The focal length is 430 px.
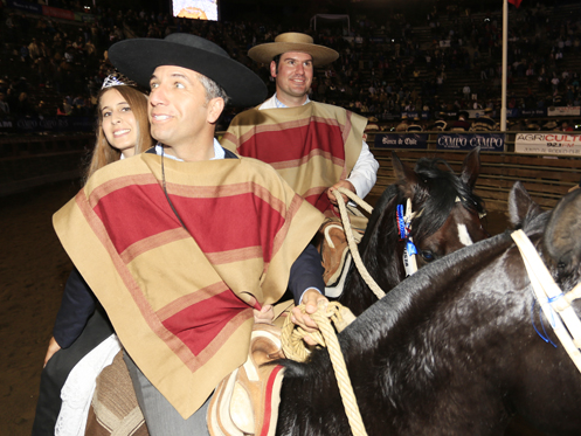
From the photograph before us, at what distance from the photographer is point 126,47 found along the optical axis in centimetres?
162

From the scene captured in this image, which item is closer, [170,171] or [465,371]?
[465,371]

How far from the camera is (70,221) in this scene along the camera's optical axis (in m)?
1.50

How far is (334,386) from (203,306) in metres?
0.51

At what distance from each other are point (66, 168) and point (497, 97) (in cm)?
2321

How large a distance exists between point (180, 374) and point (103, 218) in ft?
1.93

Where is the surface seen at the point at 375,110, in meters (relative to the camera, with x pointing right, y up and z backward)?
(5.42, 6.80, -27.20)

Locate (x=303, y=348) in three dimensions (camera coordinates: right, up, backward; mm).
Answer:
(42, -420, -1390)

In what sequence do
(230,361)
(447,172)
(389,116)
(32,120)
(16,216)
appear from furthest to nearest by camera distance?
(389,116) > (32,120) > (16,216) > (447,172) > (230,361)

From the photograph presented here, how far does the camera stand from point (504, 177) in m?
10.1

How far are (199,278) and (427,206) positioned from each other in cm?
133

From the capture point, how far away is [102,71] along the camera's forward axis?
20675 millimetres

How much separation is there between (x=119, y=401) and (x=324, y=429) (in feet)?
2.84

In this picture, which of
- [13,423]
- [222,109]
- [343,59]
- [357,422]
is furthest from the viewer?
[343,59]

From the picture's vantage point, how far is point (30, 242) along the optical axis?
7786 mm

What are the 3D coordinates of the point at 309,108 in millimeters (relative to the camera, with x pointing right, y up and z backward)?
(147, 847, -3337)

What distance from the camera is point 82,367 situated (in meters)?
1.81

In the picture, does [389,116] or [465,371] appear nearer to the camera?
[465,371]

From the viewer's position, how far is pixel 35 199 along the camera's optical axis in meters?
11.1

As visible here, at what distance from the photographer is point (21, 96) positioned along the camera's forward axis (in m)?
14.1

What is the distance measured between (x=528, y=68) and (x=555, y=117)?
6818mm

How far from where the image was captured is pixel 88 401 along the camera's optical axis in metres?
1.78

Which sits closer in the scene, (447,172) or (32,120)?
(447,172)
